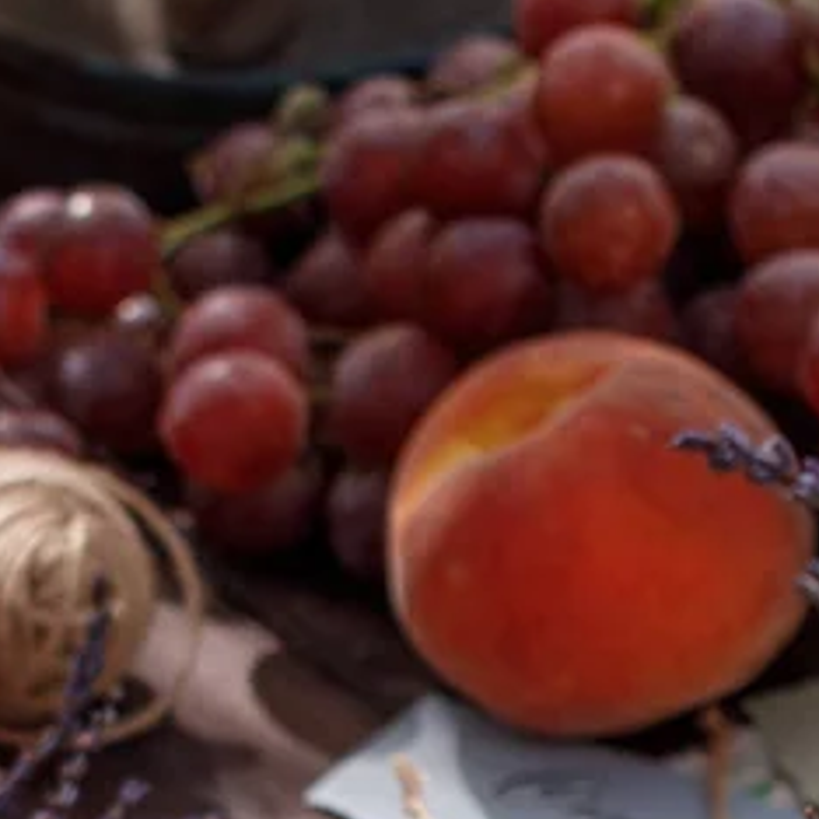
- Can you measure the bunch of red grape near x=617, y=229 to the peach near x=589, y=537? No need to be exact.
- Roughly 7 centimeters in a straight line.
- Estimate the real-world distance between the point at x=33, y=568 and the point at x=491, y=78. No need to be exact.
- roughly 14 centimeters
- Looking at this photo, what's the depth of the thread spool near x=26, y=589? No need to be exact.
- The thread spool near x=26, y=589 sits about 89 centimeters away.
- Need depth of the bunch of red grape from the camera. No need to be exact.
- Its depth is about 92 centimeters.
- Checking: how far is the peach near x=589, y=537 from my camera right now? No need to be exact.
- Depth: 87 centimeters.
